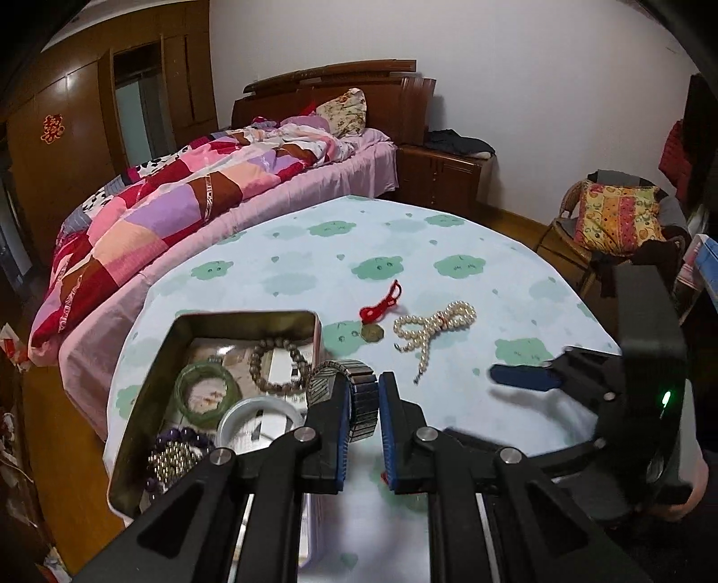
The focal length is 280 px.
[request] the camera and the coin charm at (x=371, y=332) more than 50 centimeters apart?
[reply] Nope
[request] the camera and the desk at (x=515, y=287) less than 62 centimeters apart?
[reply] Yep
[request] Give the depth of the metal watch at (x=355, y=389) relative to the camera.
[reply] 11.0 centimeters
